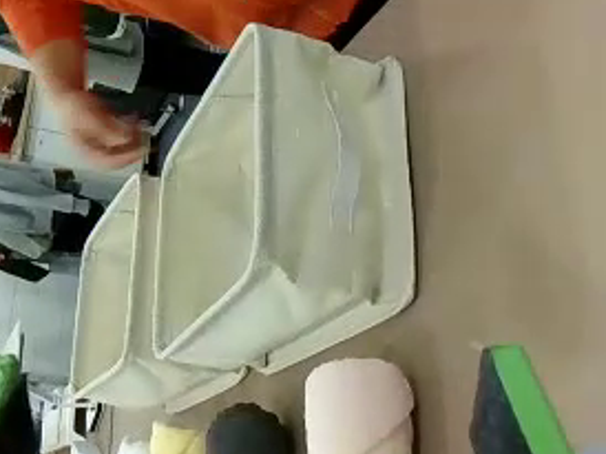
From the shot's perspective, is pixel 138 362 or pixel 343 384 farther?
pixel 138 362

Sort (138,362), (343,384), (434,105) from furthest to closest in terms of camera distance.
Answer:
(138,362)
(434,105)
(343,384)

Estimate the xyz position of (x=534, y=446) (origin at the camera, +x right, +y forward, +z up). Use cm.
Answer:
(3.4, 11.1, -3.2)

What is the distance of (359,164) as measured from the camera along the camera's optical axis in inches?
23.65

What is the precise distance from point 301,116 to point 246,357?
0.804 feet

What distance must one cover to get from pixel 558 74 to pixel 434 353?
21.1 cm

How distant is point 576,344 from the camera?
0.439 metres

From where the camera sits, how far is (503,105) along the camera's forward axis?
532 millimetres

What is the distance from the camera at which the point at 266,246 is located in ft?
1.768

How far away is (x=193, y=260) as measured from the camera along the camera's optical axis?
81.5 cm

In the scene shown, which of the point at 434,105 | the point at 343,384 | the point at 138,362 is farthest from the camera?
the point at 138,362

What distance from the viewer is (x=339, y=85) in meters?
0.628

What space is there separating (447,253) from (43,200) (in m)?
2.399

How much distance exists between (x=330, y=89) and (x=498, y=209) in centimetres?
17.7

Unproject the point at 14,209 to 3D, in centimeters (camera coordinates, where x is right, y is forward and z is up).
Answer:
(-101.7, 270.8, 5.3)

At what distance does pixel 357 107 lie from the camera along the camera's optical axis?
24.83 inches

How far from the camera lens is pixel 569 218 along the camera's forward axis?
46.0 centimetres

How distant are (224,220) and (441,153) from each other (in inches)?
12.25

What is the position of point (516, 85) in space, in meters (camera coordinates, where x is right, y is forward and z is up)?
(0.144, 0.520, 0.093)

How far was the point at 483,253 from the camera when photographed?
1.737 feet

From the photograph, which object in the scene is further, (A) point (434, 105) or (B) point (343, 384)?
(A) point (434, 105)

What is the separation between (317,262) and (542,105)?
0.617 ft
